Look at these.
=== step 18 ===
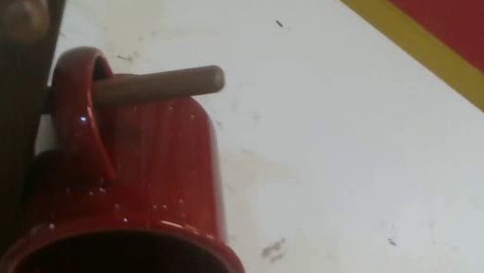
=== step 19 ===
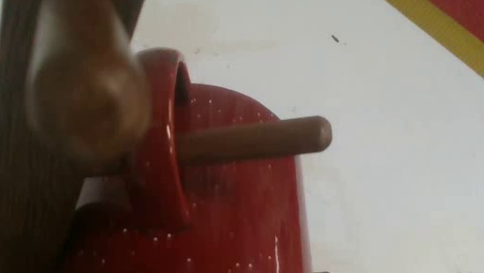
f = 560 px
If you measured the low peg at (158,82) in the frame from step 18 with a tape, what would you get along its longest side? 47 millimeters
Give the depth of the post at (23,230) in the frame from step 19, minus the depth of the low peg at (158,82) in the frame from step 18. -38 millimeters
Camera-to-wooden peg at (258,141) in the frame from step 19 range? 138 millimeters
